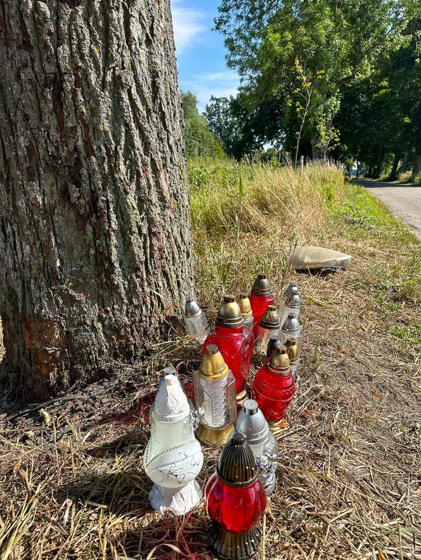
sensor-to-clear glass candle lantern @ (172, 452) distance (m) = 0.729
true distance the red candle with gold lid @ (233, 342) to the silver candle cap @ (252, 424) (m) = 0.262
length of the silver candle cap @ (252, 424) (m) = 0.091
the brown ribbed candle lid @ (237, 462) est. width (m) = 0.064
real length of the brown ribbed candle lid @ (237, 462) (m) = 0.091
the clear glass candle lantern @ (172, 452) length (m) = 0.276
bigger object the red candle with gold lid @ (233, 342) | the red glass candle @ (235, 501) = red candle with gold lid
